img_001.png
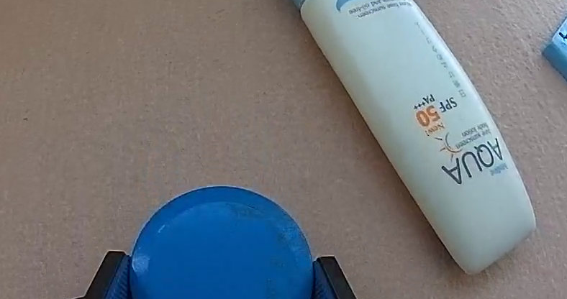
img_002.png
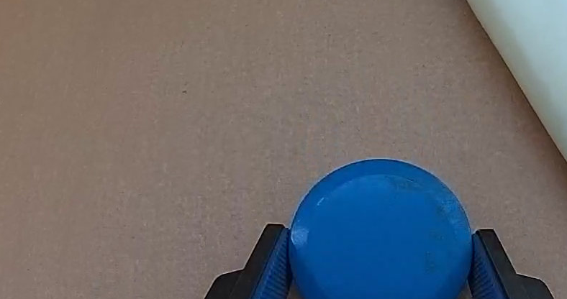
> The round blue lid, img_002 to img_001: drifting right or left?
Left.
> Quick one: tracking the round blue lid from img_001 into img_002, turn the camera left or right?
Right.
